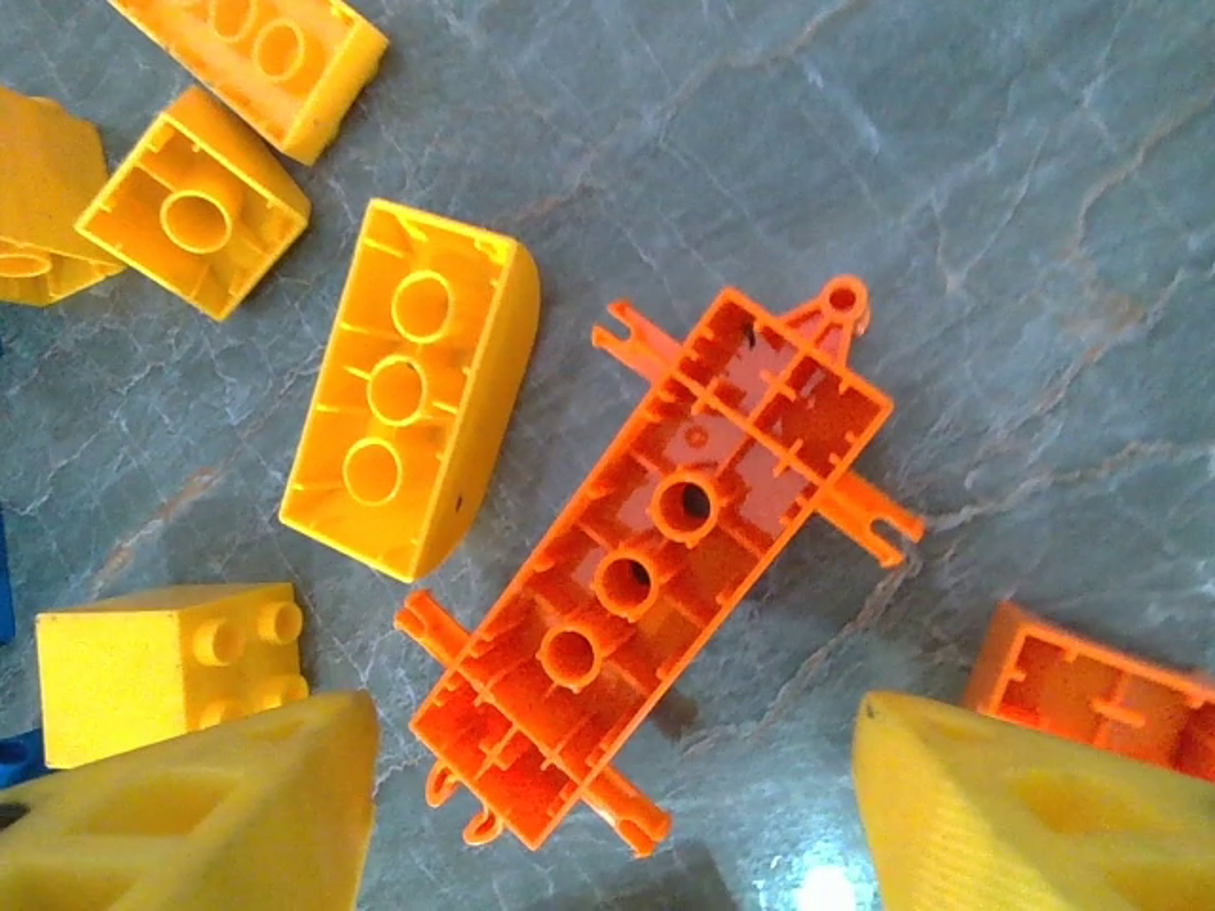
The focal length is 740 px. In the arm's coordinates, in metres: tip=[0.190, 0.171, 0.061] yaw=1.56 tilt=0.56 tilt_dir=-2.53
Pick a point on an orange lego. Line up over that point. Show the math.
Orange lego: pixel (655, 570)
Going straight down, the gripper lands at: (678, 664)
Offset right in the picture ≈ -0.003 m
Offset up in the picture ≈ 0.016 m
Picture right, in the arm's axes = (cos(yaw), sin(yaw)) = (cos(1.56), sin(1.56)) = (0.011, 1.000)
Picture up, in the arm's axes = (-sin(yaw), cos(yaw)) = (-1.000, 0.011)
Move = offset right * picture right + offset up * picture up = -0.003 * (0.011, 1.000) + 0.016 * (-1.000, 0.011) = (-0.016, -0.003) m
Goal = tip + move = (0.190, 0.171) + (-0.016, -0.003) = (0.174, 0.168) m
Length of the move = sqrt((-0.016)^2 + (-0.003)^2) = 0.016 m
Lined up to begin with (within 0.02 m)? 0.016 < 0.02, so yes
